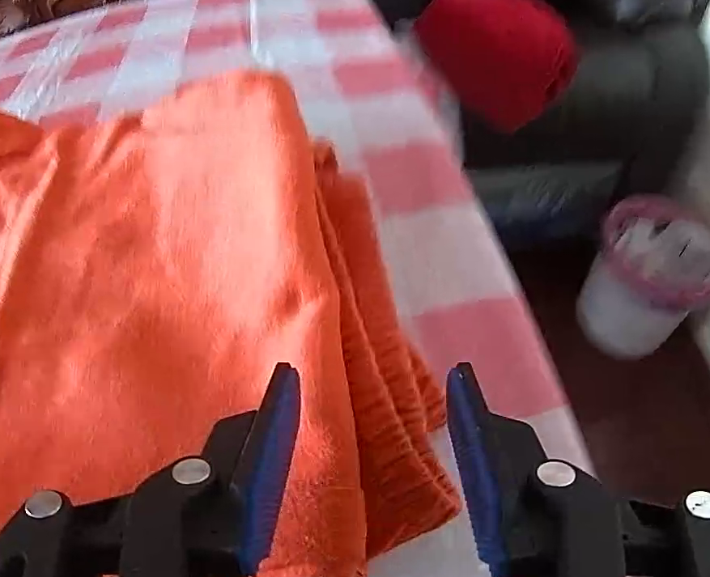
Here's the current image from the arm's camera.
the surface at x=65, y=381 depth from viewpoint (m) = 0.152
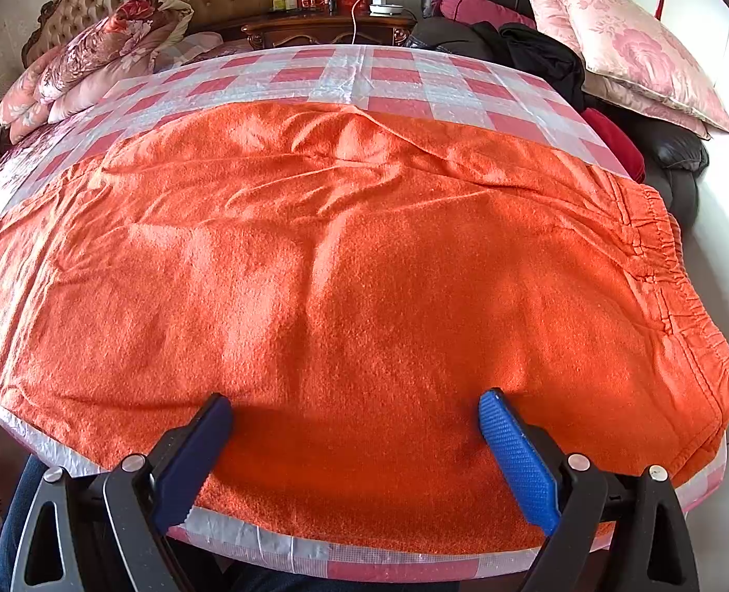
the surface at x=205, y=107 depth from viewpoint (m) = 0.266
